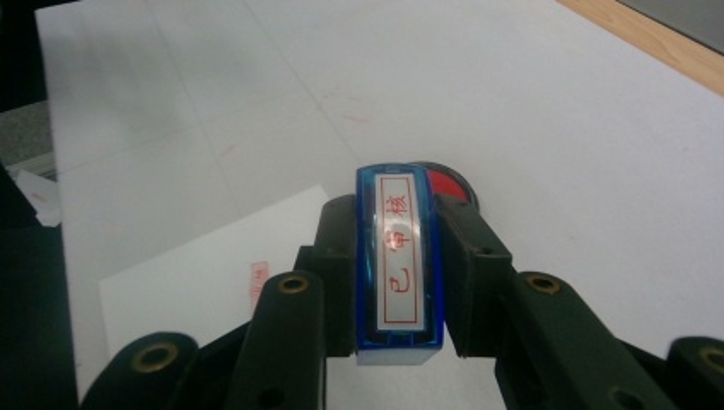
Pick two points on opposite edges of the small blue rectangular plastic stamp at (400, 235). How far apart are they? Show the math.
Actual span ≈ 5.1 cm
Opposite edges: (400, 164), (400, 363)
Span in the image = 363 - 164 = 199 px
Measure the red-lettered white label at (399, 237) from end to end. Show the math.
Actual span ≈ 3.8 cm
Opposite edges: (399, 175), (399, 328)
Span in the image = 328 - 175 = 153 px
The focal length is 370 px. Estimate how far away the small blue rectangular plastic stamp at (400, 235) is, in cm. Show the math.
Depth = focal length × actual span / span in the image = 370 × 5.1 / 199 = 9.5 cm
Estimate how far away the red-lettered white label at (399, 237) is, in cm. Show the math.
Depth = focal length × actual span / span in the image = 370 × 3.8 / 153 = 9.2 cm
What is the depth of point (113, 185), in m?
0.26
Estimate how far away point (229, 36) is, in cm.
36.4
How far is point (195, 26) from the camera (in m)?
0.37
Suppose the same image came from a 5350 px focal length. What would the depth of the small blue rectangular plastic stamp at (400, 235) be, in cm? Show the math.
Depth = focal length × actual span / span in the image = 5350 × 5.1 / 199 = 137.1 cm
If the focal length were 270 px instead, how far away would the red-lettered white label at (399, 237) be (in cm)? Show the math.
Depth = focal length × actual span / span in the image = 270 × 3.8 / 153 = 6.7 cm
